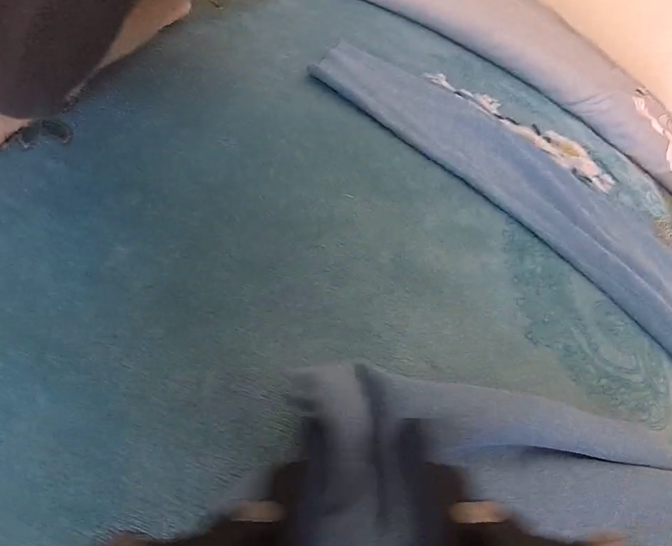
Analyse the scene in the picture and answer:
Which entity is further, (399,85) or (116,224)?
(399,85)

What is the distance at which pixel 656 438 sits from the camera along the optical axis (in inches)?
6.91

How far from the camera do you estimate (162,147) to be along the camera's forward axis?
0.180m

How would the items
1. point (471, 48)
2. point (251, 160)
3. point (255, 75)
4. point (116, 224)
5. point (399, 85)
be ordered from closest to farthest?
point (116, 224), point (251, 160), point (255, 75), point (399, 85), point (471, 48)

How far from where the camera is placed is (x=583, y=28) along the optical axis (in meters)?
1.341

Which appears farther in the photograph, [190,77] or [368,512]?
[190,77]

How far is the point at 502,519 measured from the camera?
7.1cm

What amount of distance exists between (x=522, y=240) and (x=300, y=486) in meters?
0.207

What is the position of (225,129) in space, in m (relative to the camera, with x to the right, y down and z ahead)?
(-0.056, -0.073, 0.203)

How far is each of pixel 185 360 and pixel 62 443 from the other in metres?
0.048

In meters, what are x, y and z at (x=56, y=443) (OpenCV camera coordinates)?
(-0.082, 0.047, 0.097)

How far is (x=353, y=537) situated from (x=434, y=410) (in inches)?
2.12

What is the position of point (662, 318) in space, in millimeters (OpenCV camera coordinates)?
(230, 27, 237)

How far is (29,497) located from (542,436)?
0.601ft

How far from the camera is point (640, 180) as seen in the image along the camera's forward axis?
45.3cm

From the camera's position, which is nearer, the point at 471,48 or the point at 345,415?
the point at 345,415

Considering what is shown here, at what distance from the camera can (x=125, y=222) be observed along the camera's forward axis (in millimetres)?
150

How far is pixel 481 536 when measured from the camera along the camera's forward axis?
67 mm

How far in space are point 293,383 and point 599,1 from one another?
6.285ft

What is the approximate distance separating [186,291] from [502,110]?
0.354 m

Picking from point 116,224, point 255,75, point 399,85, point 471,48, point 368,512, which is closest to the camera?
point 368,512

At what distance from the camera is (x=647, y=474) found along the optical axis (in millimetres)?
157

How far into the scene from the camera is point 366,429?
0.434 feet
